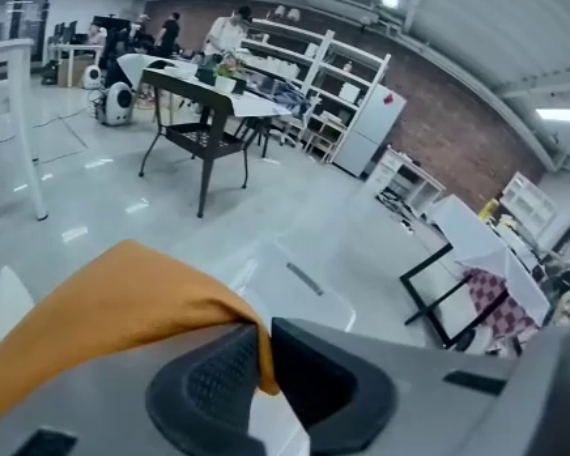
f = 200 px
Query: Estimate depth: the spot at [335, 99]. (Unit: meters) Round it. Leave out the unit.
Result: 3.0
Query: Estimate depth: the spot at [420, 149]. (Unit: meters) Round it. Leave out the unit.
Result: 3.3
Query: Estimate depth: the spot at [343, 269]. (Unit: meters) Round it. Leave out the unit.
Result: 1.3
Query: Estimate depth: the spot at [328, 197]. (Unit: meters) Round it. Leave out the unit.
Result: 2.1
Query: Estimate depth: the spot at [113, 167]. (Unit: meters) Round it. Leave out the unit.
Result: 1.0
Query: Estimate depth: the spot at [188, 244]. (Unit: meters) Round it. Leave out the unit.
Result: 0.9
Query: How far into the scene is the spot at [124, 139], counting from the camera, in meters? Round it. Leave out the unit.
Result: 1.3
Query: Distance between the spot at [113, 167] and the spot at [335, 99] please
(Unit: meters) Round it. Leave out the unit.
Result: 3.3
